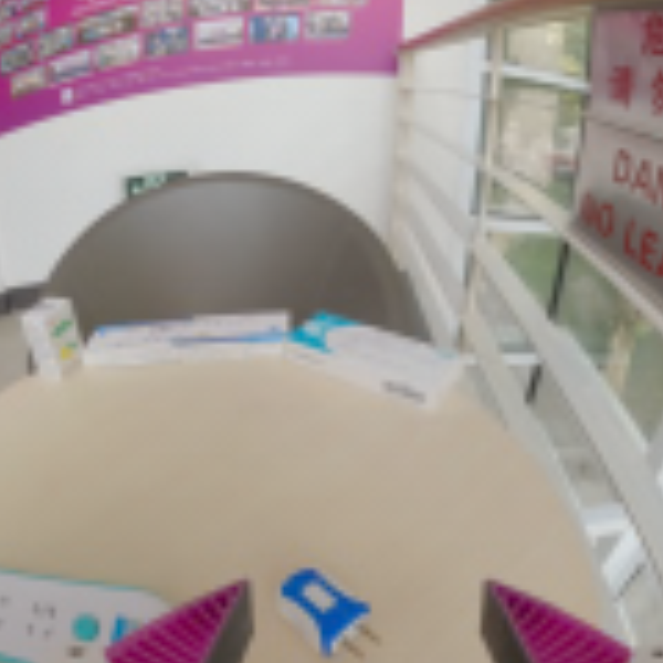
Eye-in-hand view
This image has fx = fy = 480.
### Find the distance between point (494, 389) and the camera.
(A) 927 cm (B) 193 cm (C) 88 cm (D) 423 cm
(C) 88 cm

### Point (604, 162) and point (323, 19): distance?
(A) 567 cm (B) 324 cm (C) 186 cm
(C) 186 cm

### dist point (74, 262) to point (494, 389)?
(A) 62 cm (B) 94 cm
(B) 94 cm

